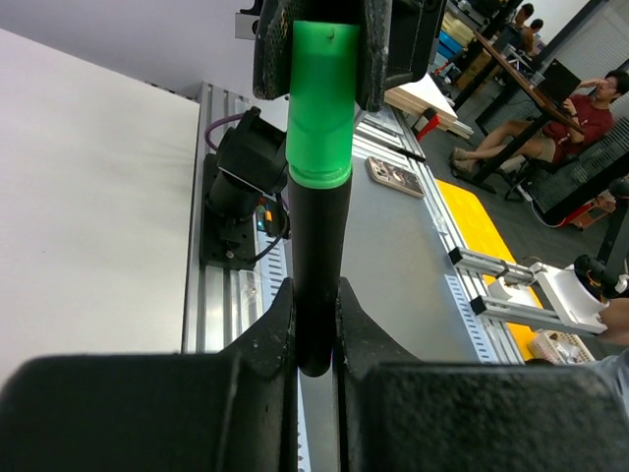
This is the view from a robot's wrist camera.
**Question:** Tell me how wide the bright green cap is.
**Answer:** 1.4 cm

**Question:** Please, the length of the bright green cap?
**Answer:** 3.4 cm

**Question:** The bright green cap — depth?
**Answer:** 8.4 cm

